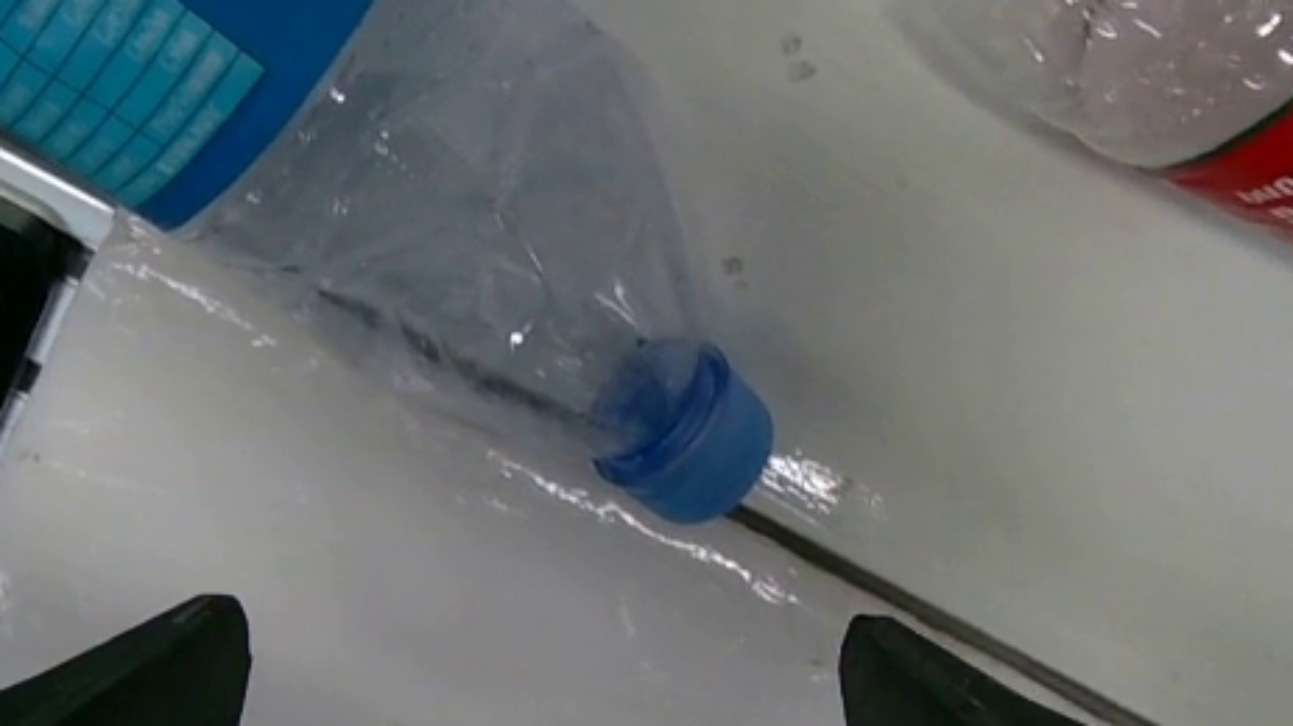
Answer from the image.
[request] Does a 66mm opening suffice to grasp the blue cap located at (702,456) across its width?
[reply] Yes
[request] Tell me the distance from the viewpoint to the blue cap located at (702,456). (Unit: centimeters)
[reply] 21.1
